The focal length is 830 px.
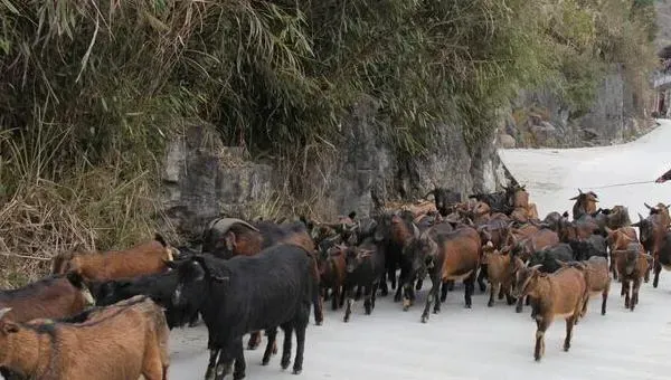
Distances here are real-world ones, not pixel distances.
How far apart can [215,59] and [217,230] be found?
2177mm

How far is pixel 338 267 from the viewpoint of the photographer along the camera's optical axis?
7375 mm

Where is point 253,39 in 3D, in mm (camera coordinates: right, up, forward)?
(-860, 1573, 8695)

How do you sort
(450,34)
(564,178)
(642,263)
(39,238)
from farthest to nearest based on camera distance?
(564,178)
(450,34)
(642,263)
(39,238)

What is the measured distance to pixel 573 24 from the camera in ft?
79.8

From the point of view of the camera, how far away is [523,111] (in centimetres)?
2884

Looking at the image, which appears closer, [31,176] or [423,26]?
[31,176]

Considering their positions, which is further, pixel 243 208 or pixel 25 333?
pixel 243 208

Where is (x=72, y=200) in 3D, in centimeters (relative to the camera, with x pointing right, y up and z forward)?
(-225, -9, 711)

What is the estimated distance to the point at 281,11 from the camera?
892 cm

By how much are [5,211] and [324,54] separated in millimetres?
4404

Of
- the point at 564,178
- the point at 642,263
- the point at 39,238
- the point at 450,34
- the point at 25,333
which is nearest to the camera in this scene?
the point at 25,333

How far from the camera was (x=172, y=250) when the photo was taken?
20.9ft

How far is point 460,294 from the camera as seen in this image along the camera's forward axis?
8.77 meters

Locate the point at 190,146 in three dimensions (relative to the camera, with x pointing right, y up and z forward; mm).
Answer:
(-1470, 437, 8438)

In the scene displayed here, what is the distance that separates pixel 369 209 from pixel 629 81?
26.9 m

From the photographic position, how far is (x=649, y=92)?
39.2 m

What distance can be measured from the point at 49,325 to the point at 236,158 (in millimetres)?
4907

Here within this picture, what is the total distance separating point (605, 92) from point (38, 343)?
3071 centimetres

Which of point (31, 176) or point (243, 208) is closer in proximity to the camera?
point (31, 176)

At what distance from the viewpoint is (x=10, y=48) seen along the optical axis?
6293 mm

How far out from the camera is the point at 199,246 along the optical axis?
24.9ft

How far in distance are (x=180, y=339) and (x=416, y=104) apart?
6.09 metres
